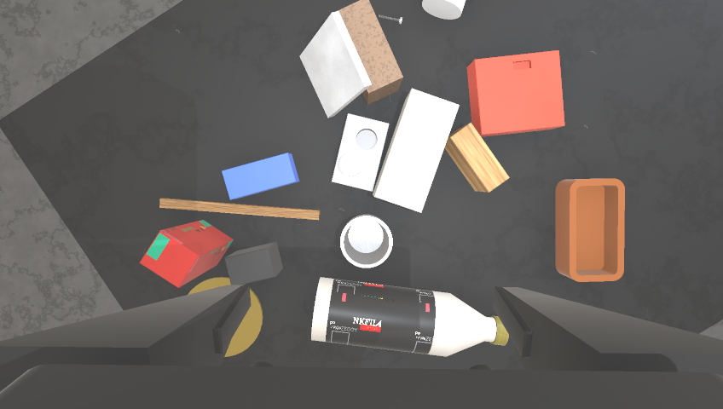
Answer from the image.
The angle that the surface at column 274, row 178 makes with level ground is 0°.
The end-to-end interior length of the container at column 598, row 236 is 0.098 m.
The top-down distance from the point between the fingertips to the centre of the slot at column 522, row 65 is 0.228 m.
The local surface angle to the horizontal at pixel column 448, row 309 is 44°.
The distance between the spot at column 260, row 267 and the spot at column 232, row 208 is 0.080 m.
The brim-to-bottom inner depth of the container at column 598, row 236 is 0.025 m.
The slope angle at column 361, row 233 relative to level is 0°.
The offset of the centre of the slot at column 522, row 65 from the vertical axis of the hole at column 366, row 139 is 0.181 m.
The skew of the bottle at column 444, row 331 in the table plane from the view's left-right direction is 7°.
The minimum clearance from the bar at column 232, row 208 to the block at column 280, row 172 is 0.006 m.
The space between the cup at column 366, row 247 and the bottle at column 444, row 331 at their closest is 0.021 m.
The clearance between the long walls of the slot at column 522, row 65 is 0.009 m.
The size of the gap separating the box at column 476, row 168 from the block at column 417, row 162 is 0.003 m.
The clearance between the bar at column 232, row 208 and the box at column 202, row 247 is 0.011 m.
